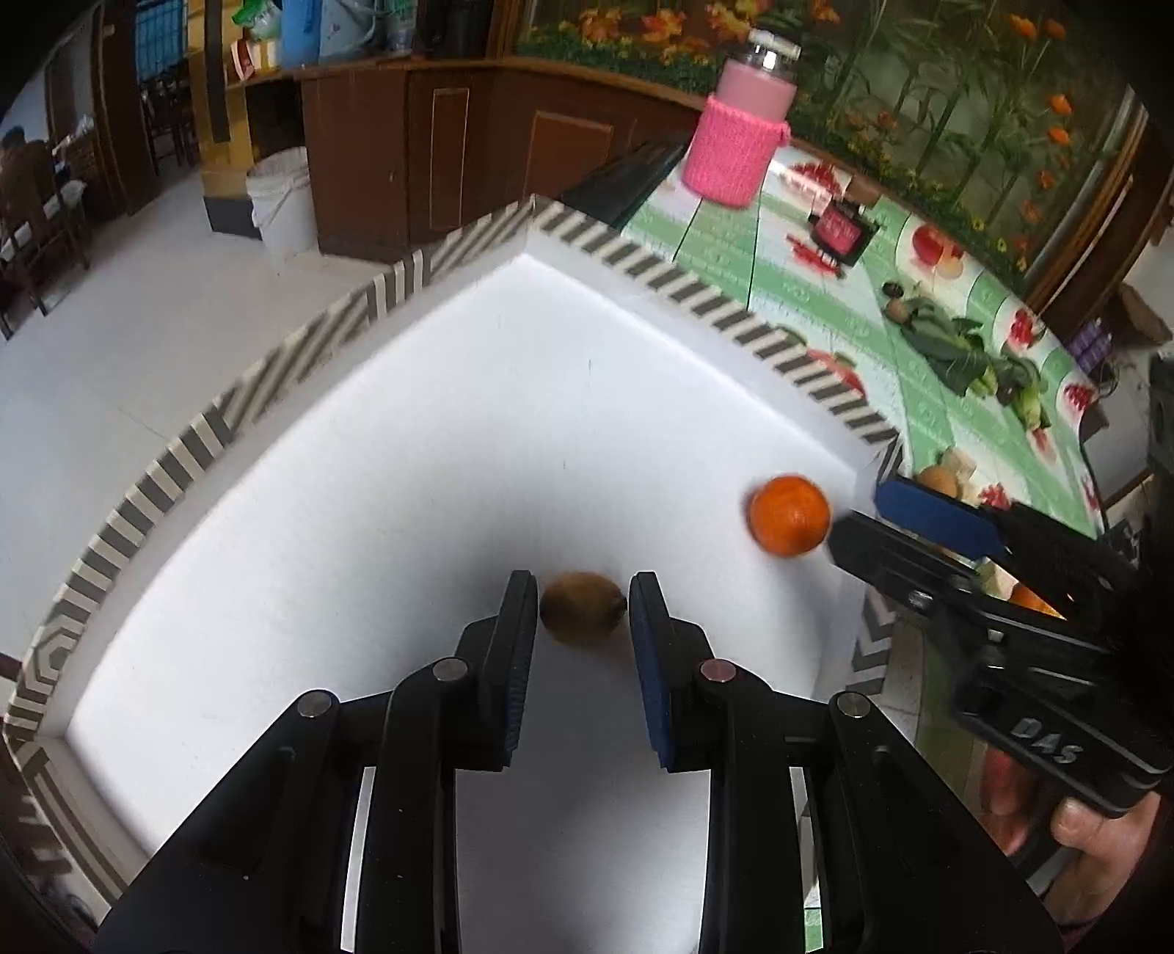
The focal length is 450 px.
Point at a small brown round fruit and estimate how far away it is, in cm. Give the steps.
Location: (580, 607)
Opposite edges: (582, 572), (582, 642)
Span in the image = 642 - 572 = 70 px
Physical span ≈ 2.1 cm
Distance from the camera = focal length · physical span / span in the image = 450 · 2.1 / 70 = 13.5 cm
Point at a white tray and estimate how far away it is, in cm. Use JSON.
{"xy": [560, 405], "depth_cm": 18.1}
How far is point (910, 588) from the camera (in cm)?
10.1
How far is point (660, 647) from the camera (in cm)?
8.8
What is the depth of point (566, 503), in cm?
16.0
